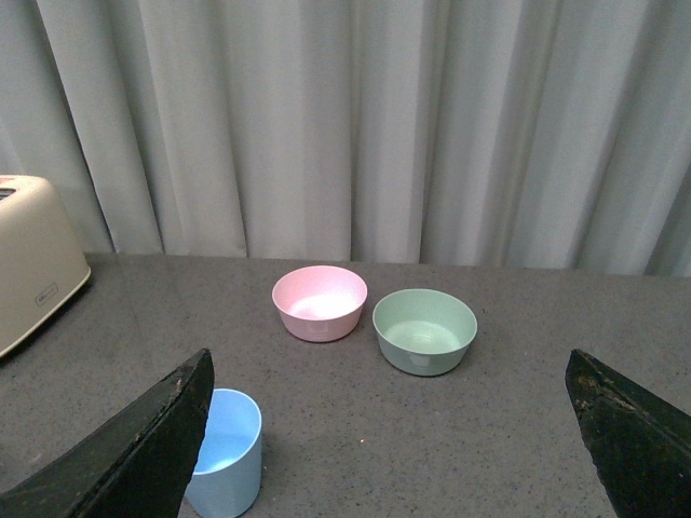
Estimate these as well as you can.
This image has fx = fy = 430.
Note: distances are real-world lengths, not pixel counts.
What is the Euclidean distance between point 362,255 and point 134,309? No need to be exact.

36 cm.

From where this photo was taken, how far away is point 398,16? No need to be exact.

52 cm.

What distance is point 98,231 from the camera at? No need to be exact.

71 cm.

